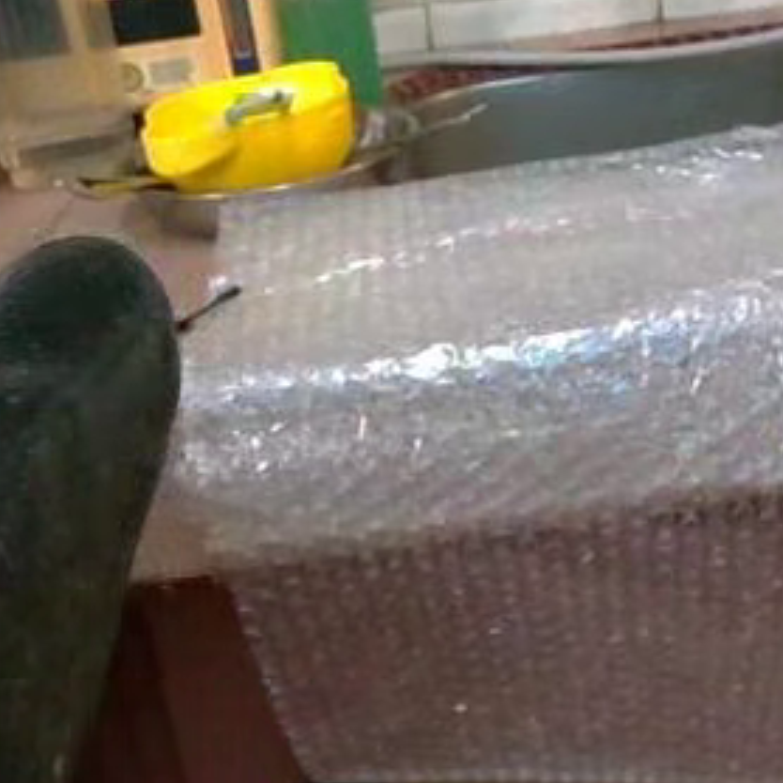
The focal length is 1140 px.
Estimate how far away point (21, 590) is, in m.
0.067
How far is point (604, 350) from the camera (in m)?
0.400
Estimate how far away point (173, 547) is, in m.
0.425
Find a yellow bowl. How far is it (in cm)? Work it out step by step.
Location: (204, 145)
Edge pixels: (148, 152), (353, 111)
Apparent size = sqrt((353 - 148)**2 + (152 - 111)**2) = 209 px
Actual size ~ 10.6 cm
Distance = focal length * actual size / apparent size = 1140 * 10.6 / 209 = 57.8 cm
